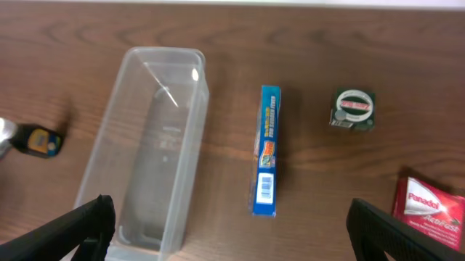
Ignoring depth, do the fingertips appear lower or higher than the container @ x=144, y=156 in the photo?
lower
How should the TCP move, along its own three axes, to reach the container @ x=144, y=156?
left by 15.6 cm, then down by 14.8 cm, then forward by 28.9 cm
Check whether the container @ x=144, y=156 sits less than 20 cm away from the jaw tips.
no
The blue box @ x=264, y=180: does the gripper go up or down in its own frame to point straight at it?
down
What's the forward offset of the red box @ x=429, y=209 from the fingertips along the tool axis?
16.9 cm
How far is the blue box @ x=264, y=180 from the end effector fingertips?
19.3 cm
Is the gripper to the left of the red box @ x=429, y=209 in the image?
yes
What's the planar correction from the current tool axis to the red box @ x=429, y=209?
right by 26.3 cm, then down by 15.4 cm
